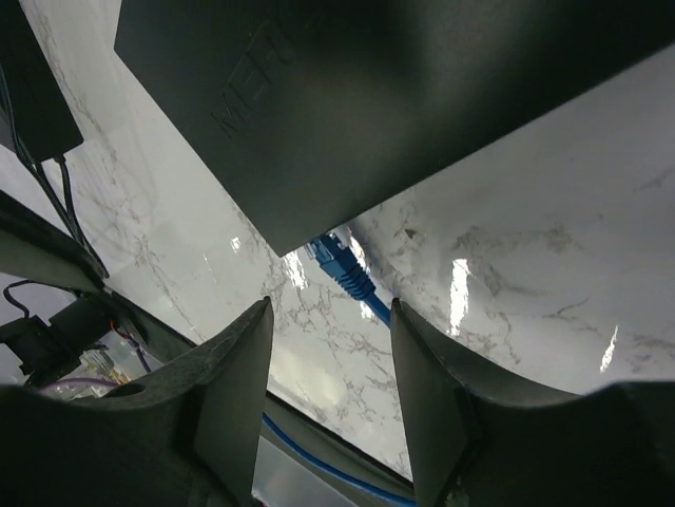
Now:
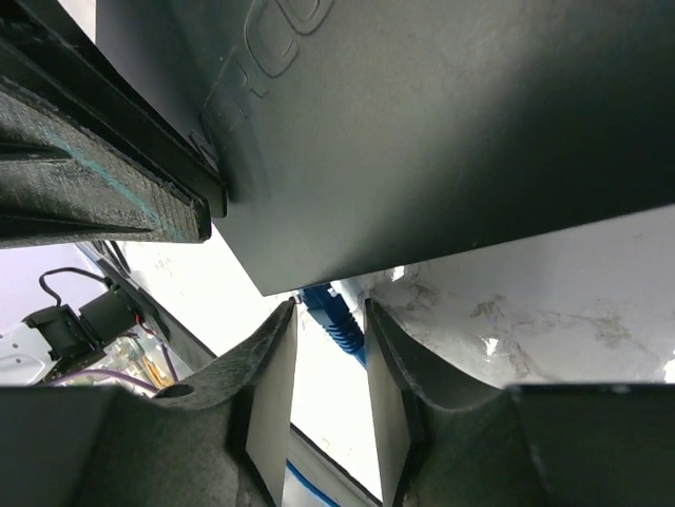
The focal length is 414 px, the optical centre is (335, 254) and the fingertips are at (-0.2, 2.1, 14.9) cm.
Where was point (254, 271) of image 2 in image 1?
[268, 230]
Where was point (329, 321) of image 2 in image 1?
[341, 271]
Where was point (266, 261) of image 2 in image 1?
[282, 215]
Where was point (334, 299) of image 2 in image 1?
[344, 251]
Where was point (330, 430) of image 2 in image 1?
[333, 399]
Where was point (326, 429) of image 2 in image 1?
[328, 400]
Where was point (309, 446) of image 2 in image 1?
[304, 421]
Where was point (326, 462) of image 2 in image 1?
[326, 436]
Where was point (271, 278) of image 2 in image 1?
[287, 232]
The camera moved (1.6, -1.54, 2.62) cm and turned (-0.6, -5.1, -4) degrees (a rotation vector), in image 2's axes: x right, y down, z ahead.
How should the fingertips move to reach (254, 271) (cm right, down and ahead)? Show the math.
Match in image 1: (268, 230)
Lens distortion: small
With the camera's turn undone = (268, 230) rotated by (0.6, 5.1, 4) degrees = (307, 223)
Disparity in x = 307 - 254 = 53 px
Pixels from centre = 307 - 335 = -28 px
Depth = (focal length × move right - pixels from centre × move ahead) / disparity = (414 × 1.6 - (-28) × 2.62) / 53 = (662.4 - (-73.36)) / 53 = 735.76 / 53 = 13.9 cm
Right of the camera = (x - centre x) × depth / focal length = (254 - 335) × 13.9 / 414 = -2.7 cm
Down from the camera = (y - centre y) × depth / focal length = (271 - 254) × 13.9 / 414 = 0.6 cm
Offset = (right, down, depth) - fingertips = (-2.7, 0.6, 13.9) - (-0.2, 2.1, 14.9) = (-2.5, -1.5, -1.0) cm
Between the fingers? maybe
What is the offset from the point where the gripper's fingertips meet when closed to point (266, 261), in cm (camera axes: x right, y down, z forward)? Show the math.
Match in image 1: (282, 215)
Lens distortion: small
With the camera's turn undone = (282, 215) rotated by (0.6, 5.1, 4) degrees = (322, 209)
Disparity in x = 322 - 266 = 56 px
Pixels from centre = 322 - 335 = -13 px
Depth = (focal length × move right - pixels from centre × move ahead) / disparity = (414 × 1.6 - (-13) × 2.62) / 56 = (662.4 - (-34.06)) / 56 = 696.46 / 56 = 12.4 cm
Right of the camera = (x - centre x) × depth / focal length = (266 - 335) × 12.4 / 414 = -2.1 cm
Down from the camera = (y - centre y) × depth / focal length = (261 - 254) × 12.4 / 414 = 0.2 cm
Offset = (right, down, depth) - fingertips = (-2.1, 0.2, 12.4) - (-0.2, 2.1, 14.9) = (-1.9, -1.9, -2.5) cm
Between the fingers? no
